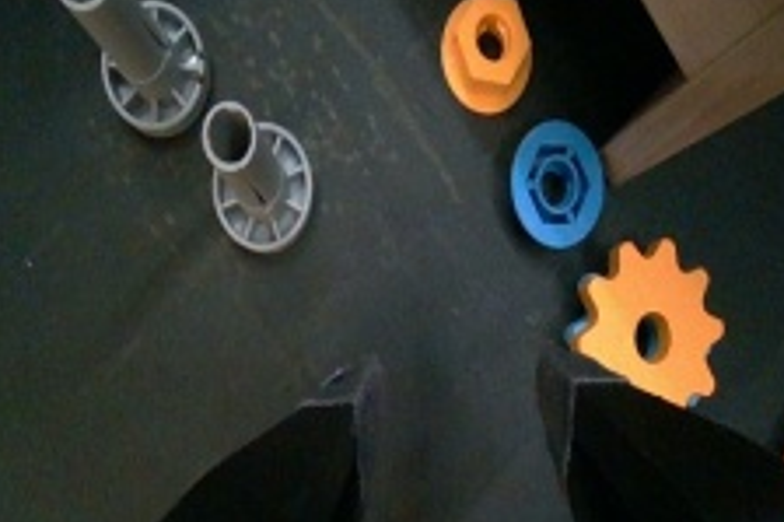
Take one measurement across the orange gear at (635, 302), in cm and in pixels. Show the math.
Actual span ≈ 4.7 cm
Edge pixels: (593, 278), (711, 346)
Apparent span = √((711 - 593)² + (346 - 278)²) = 136 px
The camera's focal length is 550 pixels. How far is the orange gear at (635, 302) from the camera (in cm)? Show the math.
Distance = focal length · actual span / apparent span = 550 · 4.7 / 136 = 19.0 cm
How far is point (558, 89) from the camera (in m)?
0.21
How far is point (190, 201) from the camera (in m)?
0.19
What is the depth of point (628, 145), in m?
0.18
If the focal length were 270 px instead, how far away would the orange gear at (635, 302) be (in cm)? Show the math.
Distance = focal length · actual span / apparent span = 270 · 4.7 / 136 = 9.3 cm
